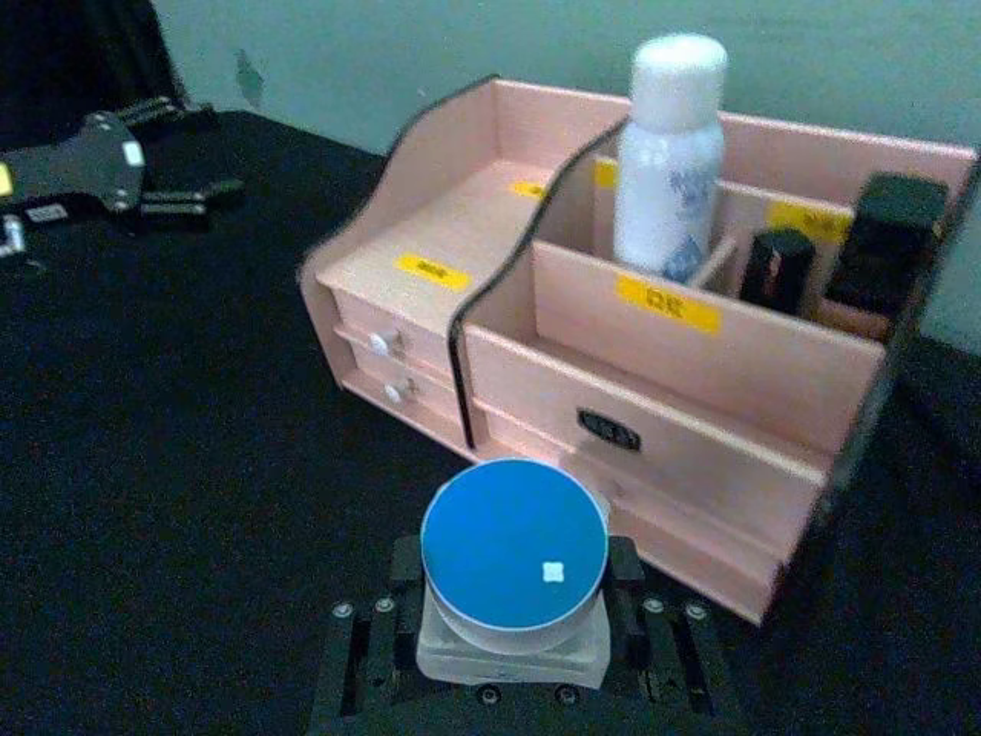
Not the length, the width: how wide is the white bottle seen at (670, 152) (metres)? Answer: 0.043 metres
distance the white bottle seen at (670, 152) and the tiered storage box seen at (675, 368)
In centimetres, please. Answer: 10.0 centimetres
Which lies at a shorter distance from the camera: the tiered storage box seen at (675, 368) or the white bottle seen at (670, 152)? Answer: the white bottle
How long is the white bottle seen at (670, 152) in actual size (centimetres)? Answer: 9.8 centimetres
